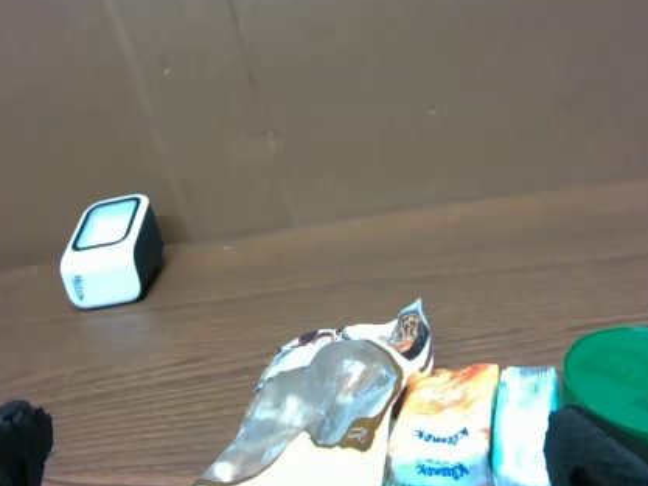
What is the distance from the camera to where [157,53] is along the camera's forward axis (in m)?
0.584

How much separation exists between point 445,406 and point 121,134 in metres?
0.539

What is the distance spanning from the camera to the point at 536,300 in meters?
0.413

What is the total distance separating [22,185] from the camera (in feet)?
2.274

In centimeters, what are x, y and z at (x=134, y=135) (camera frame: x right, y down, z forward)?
(-24.2, -13.7, 63.5)

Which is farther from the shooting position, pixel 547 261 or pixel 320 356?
pixel 547 261

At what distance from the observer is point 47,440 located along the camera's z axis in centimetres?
9.3

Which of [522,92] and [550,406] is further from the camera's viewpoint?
[522,92]

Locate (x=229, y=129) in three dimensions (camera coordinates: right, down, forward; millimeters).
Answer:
(-116, -139, 614)

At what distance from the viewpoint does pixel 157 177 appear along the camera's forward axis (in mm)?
657

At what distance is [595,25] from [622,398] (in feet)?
1.458

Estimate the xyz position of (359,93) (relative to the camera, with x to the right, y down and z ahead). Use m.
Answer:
(0.040, -0.170, 0.575)

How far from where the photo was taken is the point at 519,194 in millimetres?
599

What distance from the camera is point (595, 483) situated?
82 mm

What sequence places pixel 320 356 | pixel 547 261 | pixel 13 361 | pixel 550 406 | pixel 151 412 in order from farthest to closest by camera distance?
1. pixel 13 361
2. pixel 547 261
3. pixel 151 412
4. pixel 320 356
5. pixel 550 406

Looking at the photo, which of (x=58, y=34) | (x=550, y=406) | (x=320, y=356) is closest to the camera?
(x=550, y=406)

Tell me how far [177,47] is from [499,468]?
0.540 metres

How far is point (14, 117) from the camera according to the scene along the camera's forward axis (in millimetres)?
647

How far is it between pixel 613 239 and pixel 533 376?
25.9 cm

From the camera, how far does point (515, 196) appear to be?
1.960ft

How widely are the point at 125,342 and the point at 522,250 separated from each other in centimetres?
39.6

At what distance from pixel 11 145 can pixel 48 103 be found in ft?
0.304

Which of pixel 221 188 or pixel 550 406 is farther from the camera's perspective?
pixel 221 188
